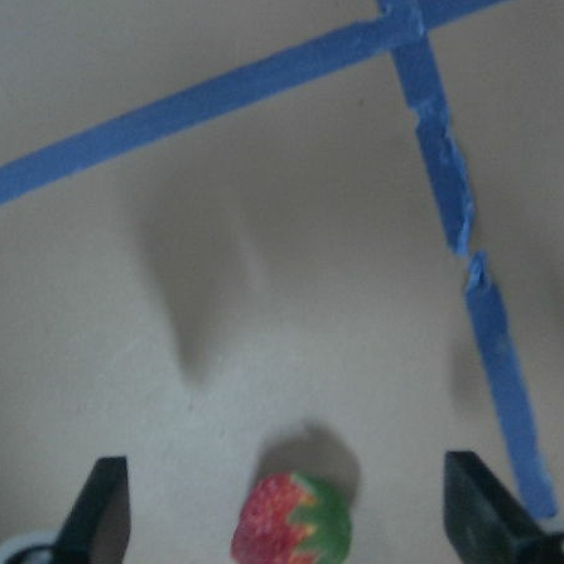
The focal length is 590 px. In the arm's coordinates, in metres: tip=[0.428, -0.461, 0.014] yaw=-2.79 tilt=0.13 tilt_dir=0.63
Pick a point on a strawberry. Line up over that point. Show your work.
Strawberry: pixel (294, 516)
Going straight down, the gripper lands at: (287, 444)
Gap right in the image ≈ 0.002 m
Gap up in the image ≈ -0.011 m
Image right, in the arm's axes = (cos(yaw), sin(yaw)) = (cos(-2.79), sin(-2.79)) = (-0.939, -0.344)
Image up, in the arm's axes = (-sin(yaw), cos(yaw)) = (0.344, -0.939)
Move = gap right × image right + gap up × image up = 0.002 × (-0.939, -0.344) + (-0.011) × (0.344, -0.939) = (-0.006, 0.010) m
New position = tip + move = (0.428, -0.461) + (-0.006, 0.010) = (0.422, -0.451) m
Distance to move = √((-0.006)² + 0.010²) = 0.012 m
Lined up already (within 0.02 m)? 0.012 < 0.02, so yes
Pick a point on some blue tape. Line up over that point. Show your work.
Blue tape: pixel (485, 304)
Going straight down, the gripper lands at: (287, 444)
Gap right in the image ≈ 0.055 m
Gap up in the image ≈ 0.045 m
Image right, in the arm's axes = (cos(yaw), sin(yaw)) = (cos(-2.79), sin(-2.79)) = (-0.939, -0.344)
Image up, in the arm's axes = (-sin(yaw), cos(yaw)) = (0.344, -0.939)
Move = gap right × image right + gap up × image up = 0.055 × (-0.939, -0.344) + 0.045 × (0.344, -0.939) = (-0.036, -0.061) m
New position = tip + move = (0.428, -0.461) + (-0.036, -0.061) = (0.392, -0.522) m
Distance to move = √((-0.036)² + (-0.061)²) = 0.071 m
Lined up already (within 0.02 m)? 0.071 ≥ 0.02, so no
